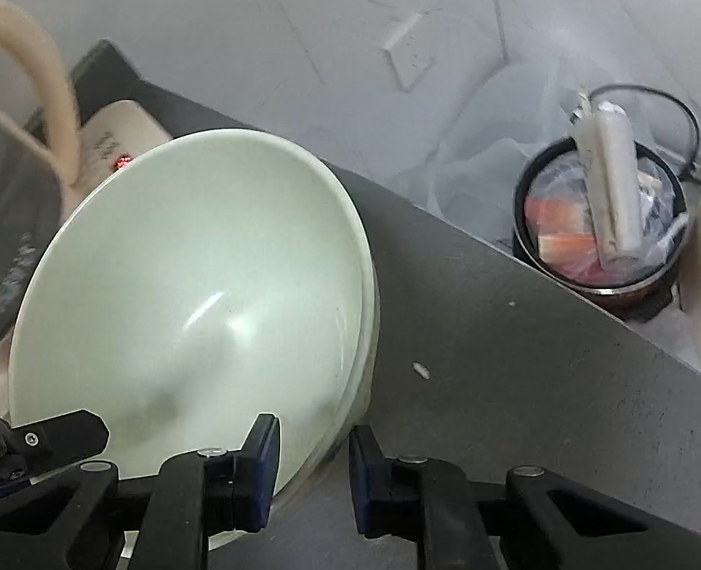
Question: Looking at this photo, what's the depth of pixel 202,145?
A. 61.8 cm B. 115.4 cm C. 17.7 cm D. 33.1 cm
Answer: C. 17.7 cm

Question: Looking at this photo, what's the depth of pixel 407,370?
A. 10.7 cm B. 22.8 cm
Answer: B. 22.8 cm

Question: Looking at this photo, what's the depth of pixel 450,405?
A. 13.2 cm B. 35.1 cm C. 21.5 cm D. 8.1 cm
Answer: C. 21.5 cm

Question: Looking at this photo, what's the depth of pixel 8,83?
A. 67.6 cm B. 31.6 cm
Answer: B. 31.6 cm

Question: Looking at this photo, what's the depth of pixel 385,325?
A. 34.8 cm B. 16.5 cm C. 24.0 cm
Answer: C. 24.0 cm

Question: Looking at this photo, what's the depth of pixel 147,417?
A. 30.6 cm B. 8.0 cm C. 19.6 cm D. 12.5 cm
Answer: C. 19.6 cm

